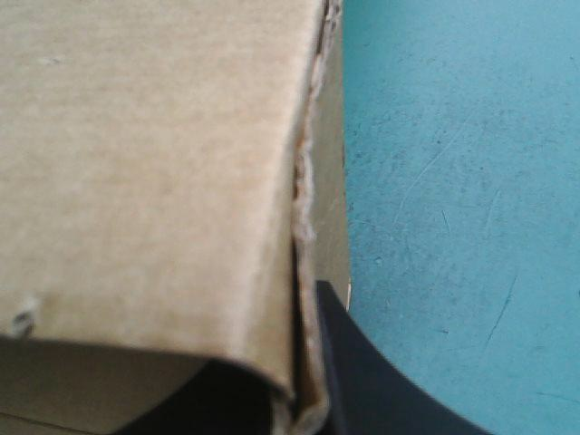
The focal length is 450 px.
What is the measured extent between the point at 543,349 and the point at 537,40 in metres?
0.219

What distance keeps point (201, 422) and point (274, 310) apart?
0.024 m

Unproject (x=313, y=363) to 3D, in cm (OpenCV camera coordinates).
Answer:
(0.4, 3.0, 8.0)

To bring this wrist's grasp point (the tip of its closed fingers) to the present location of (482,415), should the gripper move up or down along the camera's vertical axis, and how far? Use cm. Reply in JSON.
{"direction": "down", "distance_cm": 7.0}

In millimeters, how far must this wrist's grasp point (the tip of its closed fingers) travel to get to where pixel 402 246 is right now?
150

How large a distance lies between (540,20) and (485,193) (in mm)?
159

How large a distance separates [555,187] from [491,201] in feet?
0.124

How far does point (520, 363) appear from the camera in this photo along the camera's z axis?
0.220 meters

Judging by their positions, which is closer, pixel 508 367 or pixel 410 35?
pixel 508 367

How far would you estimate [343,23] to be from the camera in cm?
35.9

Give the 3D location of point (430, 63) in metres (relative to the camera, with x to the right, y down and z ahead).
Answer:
(0.103, -0.096, 0.326)

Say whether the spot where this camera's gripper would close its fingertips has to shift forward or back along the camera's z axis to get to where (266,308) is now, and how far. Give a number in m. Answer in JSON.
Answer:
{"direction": "back", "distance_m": 0.044}

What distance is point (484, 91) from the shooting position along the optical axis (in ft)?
1.007

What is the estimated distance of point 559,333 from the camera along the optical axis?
0.225 metres

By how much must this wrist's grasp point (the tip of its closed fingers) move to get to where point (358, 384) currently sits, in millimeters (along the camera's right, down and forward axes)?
(10, -2, -49)

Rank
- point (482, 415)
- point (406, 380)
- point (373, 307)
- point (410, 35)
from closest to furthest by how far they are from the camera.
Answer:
point (406, 380) < point (482, 415) < point (373, 307) < point (410, 35)

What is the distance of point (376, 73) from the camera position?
32.8 cm

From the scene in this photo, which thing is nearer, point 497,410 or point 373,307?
point 497,410

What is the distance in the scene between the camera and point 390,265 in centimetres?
25.4

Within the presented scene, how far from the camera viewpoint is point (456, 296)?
24.0 centimetres

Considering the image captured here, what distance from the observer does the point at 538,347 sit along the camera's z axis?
0.731 feet

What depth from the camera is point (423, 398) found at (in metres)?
0.070

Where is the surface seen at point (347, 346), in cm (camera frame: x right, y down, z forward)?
(1.1, 2.9, 8.6)

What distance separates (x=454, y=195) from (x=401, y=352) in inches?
3.91

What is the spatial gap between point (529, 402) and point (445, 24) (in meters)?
0.263

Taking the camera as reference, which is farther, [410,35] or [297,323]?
[410,35]

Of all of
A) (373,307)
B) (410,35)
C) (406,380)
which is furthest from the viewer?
(410,35)
